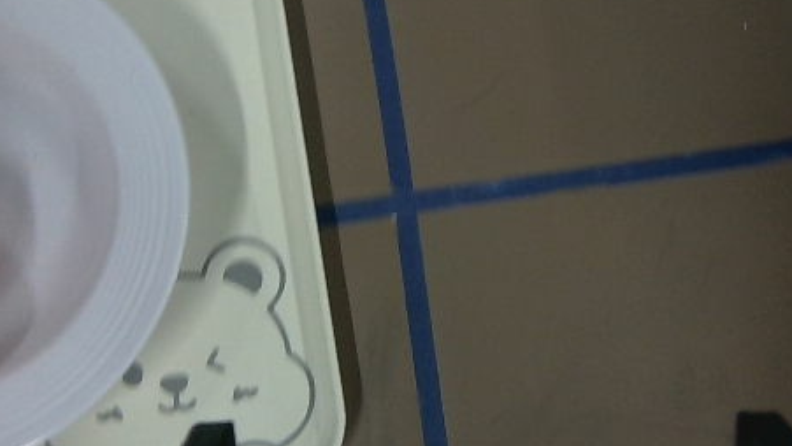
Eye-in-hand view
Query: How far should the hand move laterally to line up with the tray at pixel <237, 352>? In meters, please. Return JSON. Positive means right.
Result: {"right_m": -0.091}
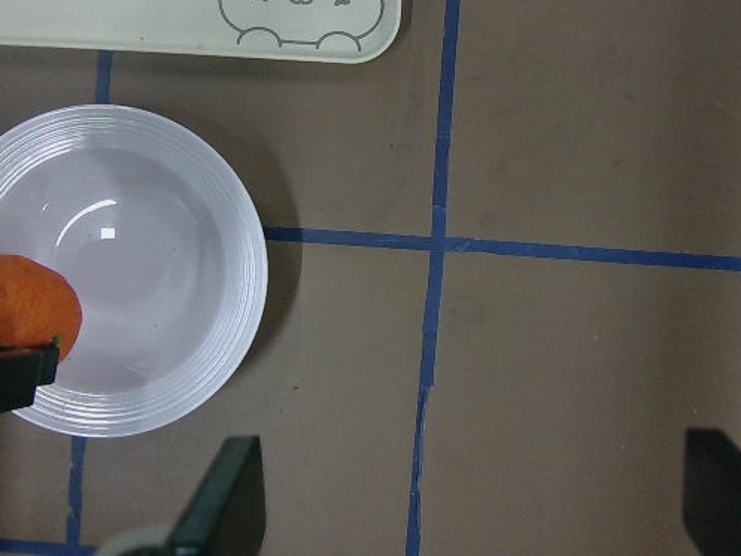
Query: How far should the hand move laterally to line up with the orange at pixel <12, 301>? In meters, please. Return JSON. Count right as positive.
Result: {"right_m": -0.242}
